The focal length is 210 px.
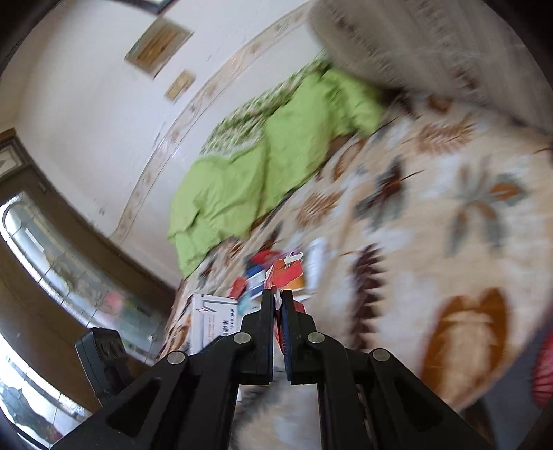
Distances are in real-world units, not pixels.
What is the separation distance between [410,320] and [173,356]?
8.44 inches

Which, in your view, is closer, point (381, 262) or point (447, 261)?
point (447, 261)

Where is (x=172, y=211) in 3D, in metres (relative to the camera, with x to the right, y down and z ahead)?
(-0.479, -0.133, 0.930)

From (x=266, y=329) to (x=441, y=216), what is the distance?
26.3 centimetres

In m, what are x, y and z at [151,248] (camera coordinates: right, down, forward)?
(-0.809, 0.059, 1.262)

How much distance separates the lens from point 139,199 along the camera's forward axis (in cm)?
108.1

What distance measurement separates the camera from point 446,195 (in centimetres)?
21.9

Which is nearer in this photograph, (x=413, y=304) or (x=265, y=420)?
(x=413, y=304)

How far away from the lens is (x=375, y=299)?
22.6cm

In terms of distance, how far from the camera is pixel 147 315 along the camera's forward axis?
1049 mm

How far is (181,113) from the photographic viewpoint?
85.3 centimetres

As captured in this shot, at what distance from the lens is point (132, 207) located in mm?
1101

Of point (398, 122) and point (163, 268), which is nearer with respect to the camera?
point (398, 122)

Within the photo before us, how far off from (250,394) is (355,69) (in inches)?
32.20

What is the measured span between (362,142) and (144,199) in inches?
45.59

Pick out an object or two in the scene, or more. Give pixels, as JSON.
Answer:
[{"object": "red packet", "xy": [287, 273]}]

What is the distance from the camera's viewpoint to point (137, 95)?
2.512 feet

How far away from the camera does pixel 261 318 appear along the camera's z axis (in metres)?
0.10
